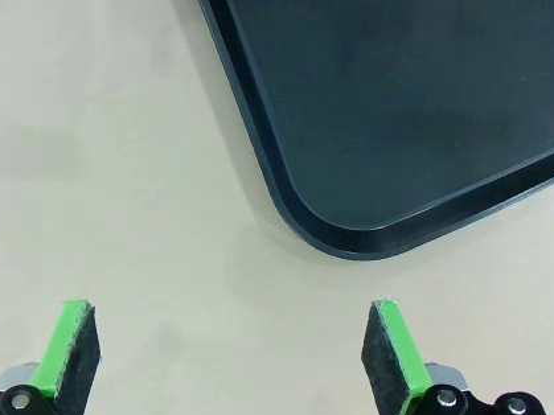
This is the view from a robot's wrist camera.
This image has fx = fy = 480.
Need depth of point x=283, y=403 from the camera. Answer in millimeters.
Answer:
296 mm
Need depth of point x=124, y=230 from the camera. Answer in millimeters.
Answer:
254 mm
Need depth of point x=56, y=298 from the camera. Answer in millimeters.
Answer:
257 mm
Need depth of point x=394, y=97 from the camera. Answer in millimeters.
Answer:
255 mm
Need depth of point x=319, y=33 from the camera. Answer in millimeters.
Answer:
241 mm
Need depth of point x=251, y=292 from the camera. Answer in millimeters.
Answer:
273 mm
